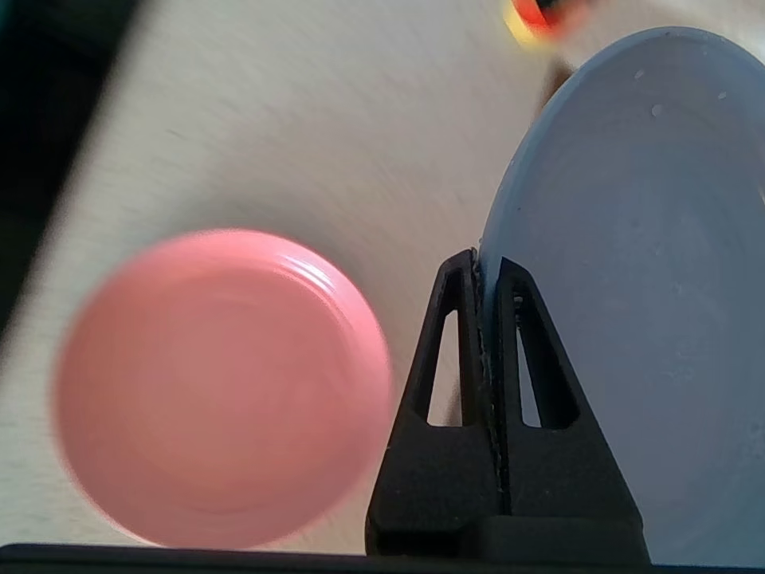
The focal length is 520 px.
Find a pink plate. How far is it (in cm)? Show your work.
Position in the image: (222, 381)
Endpoints: (53, 389), (391, 389)
Apparent size = 391 - 53 = 338 px
True size: about 20.3 cm
Distance from the camera = focal length * true size / apparent size = 520 * 20.3 / 338 = 31.2 cm
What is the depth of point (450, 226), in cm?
40.6
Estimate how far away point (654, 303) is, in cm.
18.7
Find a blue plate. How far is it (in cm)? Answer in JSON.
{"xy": [668, 220], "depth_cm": 18.9}
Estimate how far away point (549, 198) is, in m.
0.163
